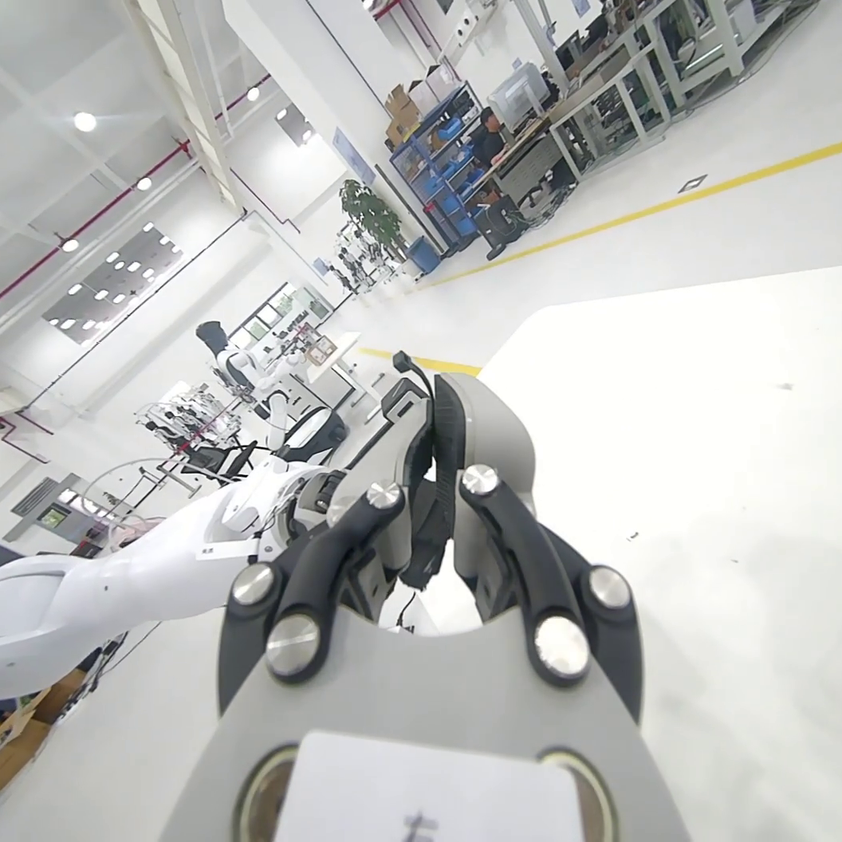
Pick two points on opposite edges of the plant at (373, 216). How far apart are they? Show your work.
Real span ≈ 118.7 cm
Edges: (342, 186), (407, 248)
Apparent span = √((407 − 342)² + (248 − 186)²) = 90 px
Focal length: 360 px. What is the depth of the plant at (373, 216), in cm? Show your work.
Depth = focal length × real span ÷ apparent span = 360 × 118.7 ÷ 90 = 474.8 cm
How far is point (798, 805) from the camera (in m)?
0.19
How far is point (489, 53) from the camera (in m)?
4.29
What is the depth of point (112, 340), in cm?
553.9
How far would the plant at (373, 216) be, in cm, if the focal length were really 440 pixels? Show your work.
Depth = focal length × real span ÷ apparent span = 440 × 118.7 ÷ 90 = 580.3 cm
